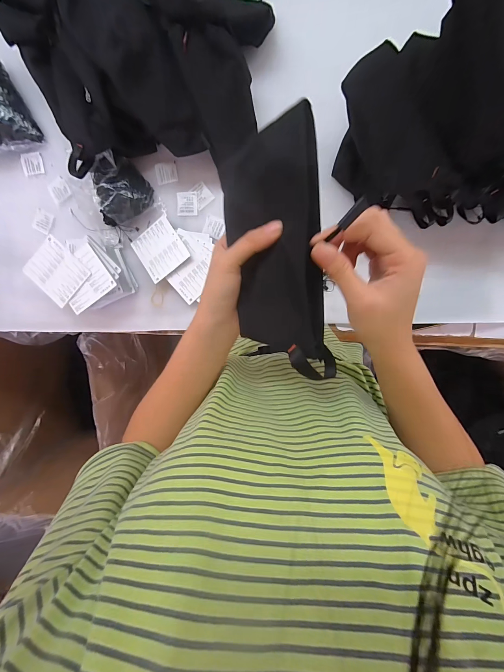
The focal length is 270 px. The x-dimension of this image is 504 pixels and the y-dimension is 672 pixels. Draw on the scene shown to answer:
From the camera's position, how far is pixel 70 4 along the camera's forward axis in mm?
394

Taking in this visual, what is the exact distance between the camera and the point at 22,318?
57.5cm

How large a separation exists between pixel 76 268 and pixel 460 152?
0.614m

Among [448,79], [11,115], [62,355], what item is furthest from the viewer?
[62,355]

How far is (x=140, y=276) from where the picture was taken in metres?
0.541

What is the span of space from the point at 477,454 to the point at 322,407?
0.187m

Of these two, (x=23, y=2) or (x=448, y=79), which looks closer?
(x=448, y=79)

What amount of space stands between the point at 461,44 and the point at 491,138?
10.4 centimetres

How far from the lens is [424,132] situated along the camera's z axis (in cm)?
35.2

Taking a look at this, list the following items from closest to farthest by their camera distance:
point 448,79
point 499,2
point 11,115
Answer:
point 499,2 < point 448,79 < point 11,115

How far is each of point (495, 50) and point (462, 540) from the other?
1.491 feet

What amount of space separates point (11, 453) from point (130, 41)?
1.286m

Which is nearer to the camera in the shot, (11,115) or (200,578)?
(200,578)

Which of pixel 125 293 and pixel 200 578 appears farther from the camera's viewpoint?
pixel 125 293

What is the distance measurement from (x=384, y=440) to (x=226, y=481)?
133 mm

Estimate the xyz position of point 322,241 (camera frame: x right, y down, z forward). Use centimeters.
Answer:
(5.3, -7.1, 20.0)

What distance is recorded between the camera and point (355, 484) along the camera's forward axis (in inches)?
7.65

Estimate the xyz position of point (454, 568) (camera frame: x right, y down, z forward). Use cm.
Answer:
(11.7, 13.5, 15.6)

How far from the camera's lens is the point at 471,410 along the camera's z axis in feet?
3.118

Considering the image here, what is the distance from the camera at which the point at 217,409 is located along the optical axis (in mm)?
254

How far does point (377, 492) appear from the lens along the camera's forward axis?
0.614 ft

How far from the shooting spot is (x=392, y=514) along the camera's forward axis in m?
0.176

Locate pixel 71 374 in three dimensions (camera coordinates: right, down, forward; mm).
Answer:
(-832, 179, 1237)
